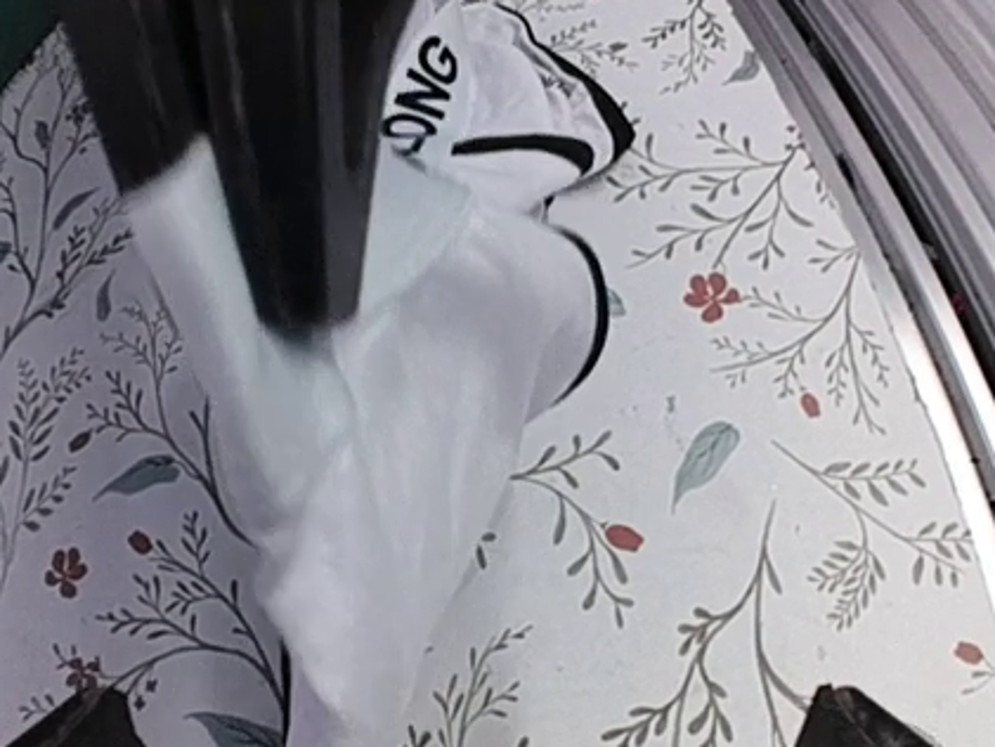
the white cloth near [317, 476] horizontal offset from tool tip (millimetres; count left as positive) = 13
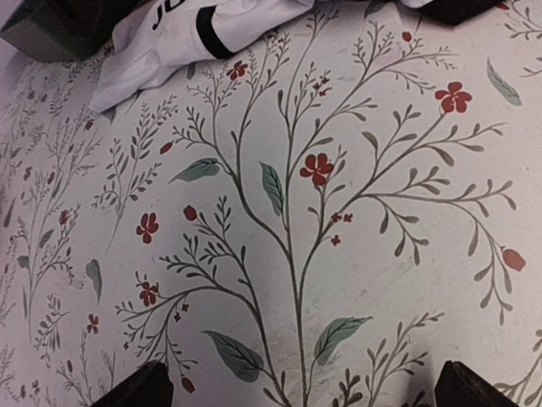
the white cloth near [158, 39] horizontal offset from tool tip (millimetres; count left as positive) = 96
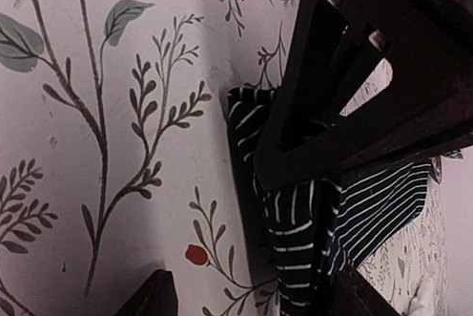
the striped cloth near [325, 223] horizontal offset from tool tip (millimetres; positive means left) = -23
